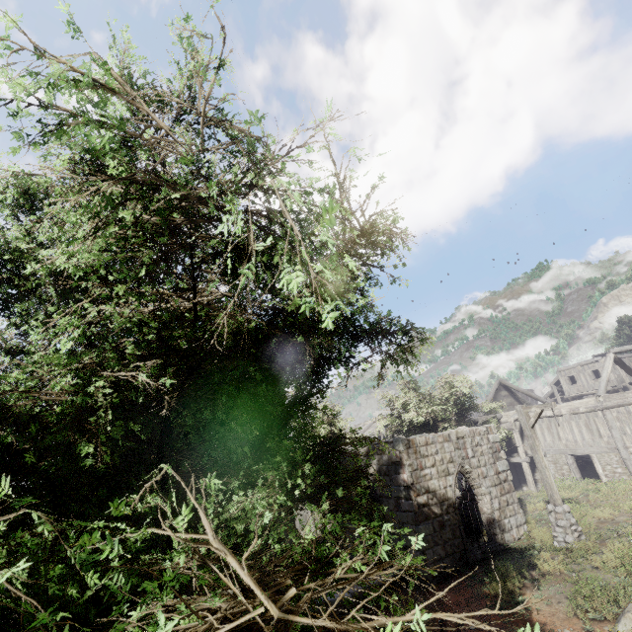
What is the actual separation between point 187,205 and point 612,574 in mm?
13931

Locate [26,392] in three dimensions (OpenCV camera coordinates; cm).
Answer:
(-270, 71, 294)

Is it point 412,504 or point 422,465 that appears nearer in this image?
point 412,504

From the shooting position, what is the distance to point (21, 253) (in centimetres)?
418

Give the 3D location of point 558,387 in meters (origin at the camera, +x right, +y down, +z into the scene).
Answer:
(29.42, 8.69, 38.34)

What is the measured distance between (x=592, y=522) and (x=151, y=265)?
708 inches

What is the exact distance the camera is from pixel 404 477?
1216 cm

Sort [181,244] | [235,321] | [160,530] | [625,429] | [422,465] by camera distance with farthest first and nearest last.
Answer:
1. [625,429]
2. [422,465]
3. [235,321]
4. [181,244]
5. [160,530]

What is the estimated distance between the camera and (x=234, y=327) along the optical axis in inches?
168

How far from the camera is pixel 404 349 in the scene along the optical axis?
6.25 m

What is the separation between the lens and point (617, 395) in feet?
64.0

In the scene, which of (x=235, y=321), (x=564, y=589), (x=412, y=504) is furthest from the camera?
(x=412, y=504)

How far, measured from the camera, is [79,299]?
4.96 m

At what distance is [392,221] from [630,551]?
11.8m

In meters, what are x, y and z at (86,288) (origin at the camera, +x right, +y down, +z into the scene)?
(-3.43, -0.41, 4.72)

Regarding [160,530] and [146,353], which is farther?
[146,353]

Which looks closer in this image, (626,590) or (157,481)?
(157,481)

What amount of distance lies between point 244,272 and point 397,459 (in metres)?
12.8

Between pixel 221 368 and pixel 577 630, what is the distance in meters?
10.6

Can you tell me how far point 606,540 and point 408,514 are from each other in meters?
6.51

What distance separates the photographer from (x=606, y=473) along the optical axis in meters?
19.6

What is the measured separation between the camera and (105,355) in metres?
4.03

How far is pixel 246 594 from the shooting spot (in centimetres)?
189
